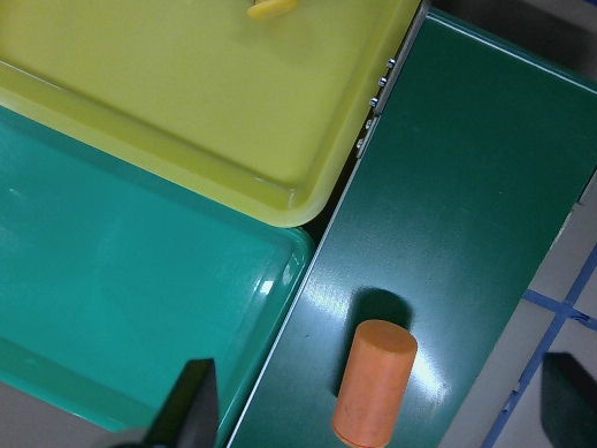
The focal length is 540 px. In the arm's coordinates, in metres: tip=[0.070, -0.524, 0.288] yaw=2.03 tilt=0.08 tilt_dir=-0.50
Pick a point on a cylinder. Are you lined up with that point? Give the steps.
Cylinder: pixel (383, 348)
Spot straight below the gripper: (373, 206)
Gap right in the image ≈ 0.007 m
Gap up in the image ≈ -0.099 m
Image right, in the arm's axes = (cos(yaw), sin(yaw)) = (cos(2.03), sin(2.03)) = (-0.443, 0.896)
Image up, in the arm's axes = (-sin(yaw), cos(yaw)) = (-0.896, -0.443)
Move = gap right × image right + gap up × image up = 0.007 × (-0.443, 0.896) + (-0.099) × (-0.896, -0.443) = (0.086, 0.050) m
Target = tip + move = (0.070, -0.524) + (0.086, 0.050) = (0.156, -0.474) m
Distance to move = √(0.086² + 0.050²) = 0.099 m
Lined up (within 0.02 m)? 0.099 ≥ 0.02, so no
